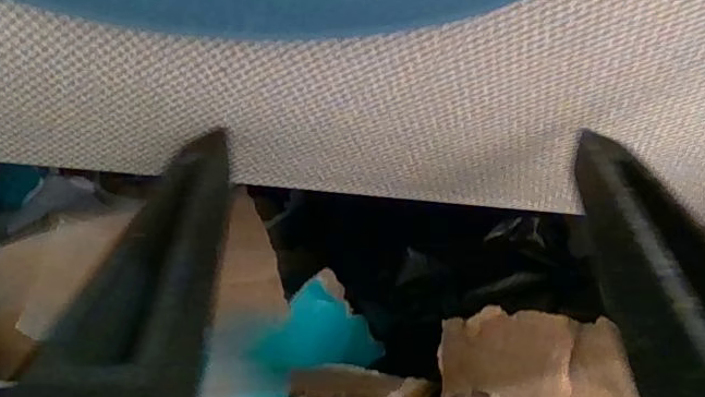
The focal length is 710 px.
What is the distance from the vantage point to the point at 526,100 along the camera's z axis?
13.2 centimetres

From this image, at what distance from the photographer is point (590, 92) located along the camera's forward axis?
0.430 feet

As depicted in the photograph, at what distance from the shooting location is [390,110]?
4.99 inches

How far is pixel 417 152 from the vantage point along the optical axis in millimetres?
148

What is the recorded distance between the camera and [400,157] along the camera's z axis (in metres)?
0.149

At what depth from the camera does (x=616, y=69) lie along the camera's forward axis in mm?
125

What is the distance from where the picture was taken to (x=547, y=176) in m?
0.166
